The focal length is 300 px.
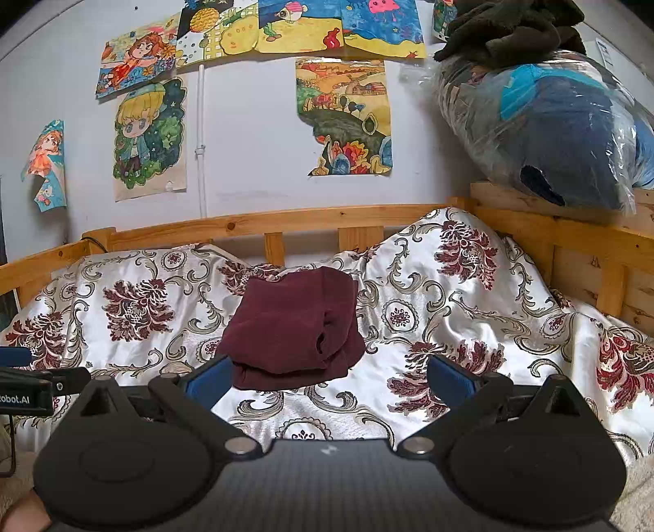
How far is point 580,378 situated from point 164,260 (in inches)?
30.95

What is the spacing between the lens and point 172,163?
2.416 feet

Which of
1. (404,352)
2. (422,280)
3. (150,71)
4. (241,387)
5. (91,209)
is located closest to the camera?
(241,387)

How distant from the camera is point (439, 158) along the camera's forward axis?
0.81 metres

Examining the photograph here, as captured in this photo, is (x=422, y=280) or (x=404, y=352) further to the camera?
(x=422, y=280)

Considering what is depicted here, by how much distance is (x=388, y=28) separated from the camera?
673mm

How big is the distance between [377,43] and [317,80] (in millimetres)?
227

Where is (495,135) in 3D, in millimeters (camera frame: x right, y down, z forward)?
(336, -304, 499)

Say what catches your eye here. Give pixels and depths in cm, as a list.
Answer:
- plastic-wrapped bedding bag (543,135): 36.3 cm

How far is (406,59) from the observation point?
712 millimetres

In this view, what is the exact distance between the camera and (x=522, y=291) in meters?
0.49

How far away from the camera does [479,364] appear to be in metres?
0.37

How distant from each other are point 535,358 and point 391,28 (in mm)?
957

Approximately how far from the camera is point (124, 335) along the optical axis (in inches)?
17.63

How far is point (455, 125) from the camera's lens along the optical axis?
24.90 inches

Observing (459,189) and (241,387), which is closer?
(241,387)

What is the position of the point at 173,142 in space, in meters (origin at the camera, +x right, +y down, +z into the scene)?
(-0.453, -0.409, 0.720)

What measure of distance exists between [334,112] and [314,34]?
27.2cm
